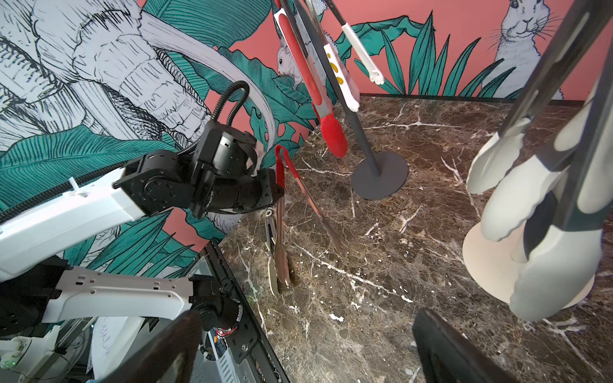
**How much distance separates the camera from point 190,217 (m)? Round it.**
0.71m

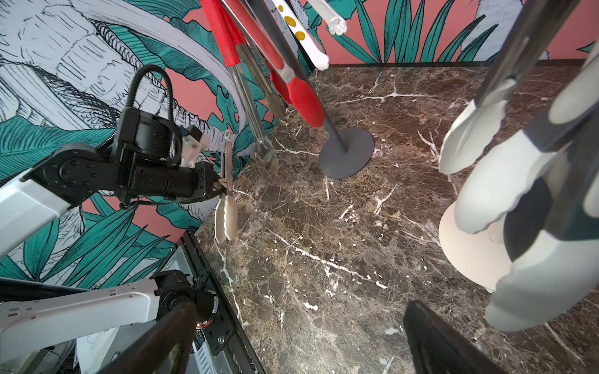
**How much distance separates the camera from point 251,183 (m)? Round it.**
0.67m

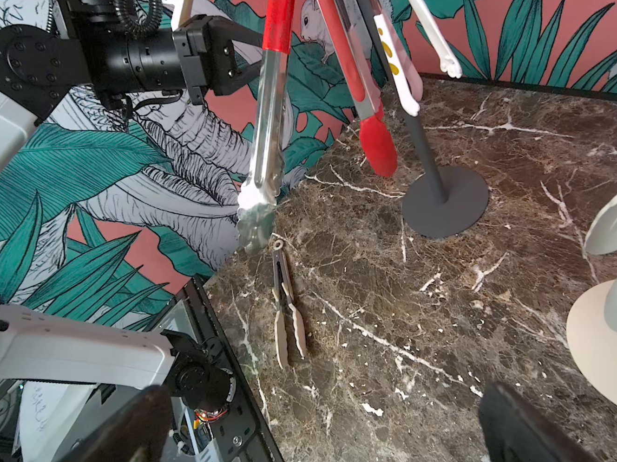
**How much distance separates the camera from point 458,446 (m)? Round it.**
0.36m

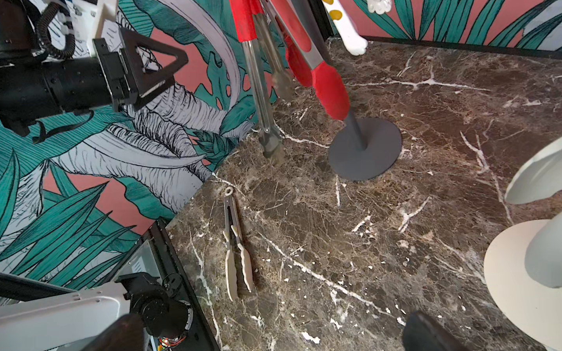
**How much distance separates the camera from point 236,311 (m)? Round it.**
0.48m

